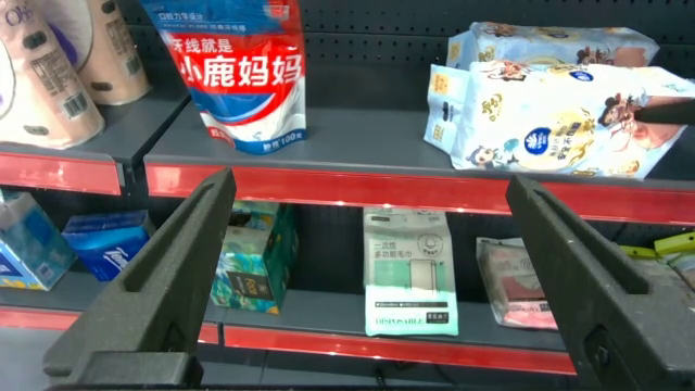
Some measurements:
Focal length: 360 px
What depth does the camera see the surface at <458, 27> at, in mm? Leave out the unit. 545
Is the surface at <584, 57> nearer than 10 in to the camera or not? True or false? false
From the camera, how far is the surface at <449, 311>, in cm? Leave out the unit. 64.0
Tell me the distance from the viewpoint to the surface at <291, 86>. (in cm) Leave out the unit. 37.5
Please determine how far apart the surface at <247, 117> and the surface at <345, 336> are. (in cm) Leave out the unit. 42.5
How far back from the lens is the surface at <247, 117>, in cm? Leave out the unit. 38.1
